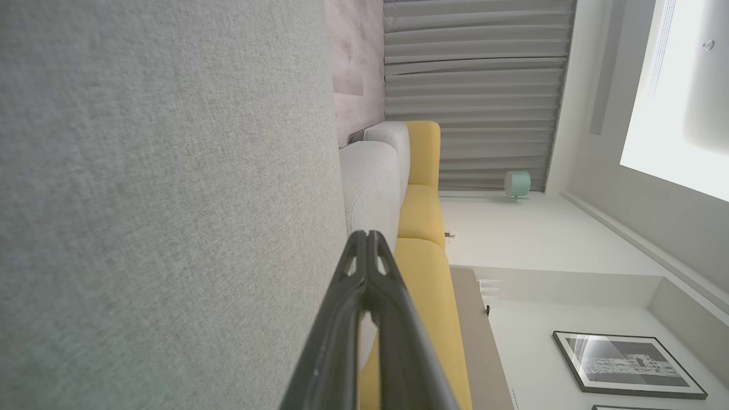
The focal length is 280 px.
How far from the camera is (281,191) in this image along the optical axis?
8.20 inches

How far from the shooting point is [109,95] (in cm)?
9.5

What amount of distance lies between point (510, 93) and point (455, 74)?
2.158 ft

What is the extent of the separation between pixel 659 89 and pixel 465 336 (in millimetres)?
2546

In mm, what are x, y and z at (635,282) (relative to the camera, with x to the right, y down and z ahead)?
(1861, 449, 1827)

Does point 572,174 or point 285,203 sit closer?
point 285,203

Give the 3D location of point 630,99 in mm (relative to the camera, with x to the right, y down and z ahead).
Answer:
(2427, -1070, 2416)

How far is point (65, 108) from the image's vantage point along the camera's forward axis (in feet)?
0.270

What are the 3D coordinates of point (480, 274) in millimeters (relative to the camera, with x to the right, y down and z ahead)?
(838, 411, 2001)

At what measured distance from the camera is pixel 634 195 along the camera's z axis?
235.8cm

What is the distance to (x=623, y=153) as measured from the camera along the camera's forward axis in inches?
97.50

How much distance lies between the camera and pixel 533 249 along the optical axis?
7.156ft

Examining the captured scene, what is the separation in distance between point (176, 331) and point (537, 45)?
155.44 inches

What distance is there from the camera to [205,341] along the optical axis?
0.141 m

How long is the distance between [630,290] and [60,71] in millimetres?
2687

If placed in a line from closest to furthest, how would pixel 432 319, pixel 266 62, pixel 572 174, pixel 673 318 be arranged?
pixel 266 62, pixel 432 319, pixel 673 318, pixel 572 174

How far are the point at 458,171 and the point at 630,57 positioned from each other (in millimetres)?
1924

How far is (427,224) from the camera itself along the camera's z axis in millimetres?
1916

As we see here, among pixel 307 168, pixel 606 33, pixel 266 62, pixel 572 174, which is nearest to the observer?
pixel 266 62

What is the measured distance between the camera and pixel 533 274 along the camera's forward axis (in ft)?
6.323

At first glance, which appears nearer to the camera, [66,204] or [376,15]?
[66,204]

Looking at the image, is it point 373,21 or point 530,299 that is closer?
point 530,299

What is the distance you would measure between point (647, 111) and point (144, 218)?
3356mm
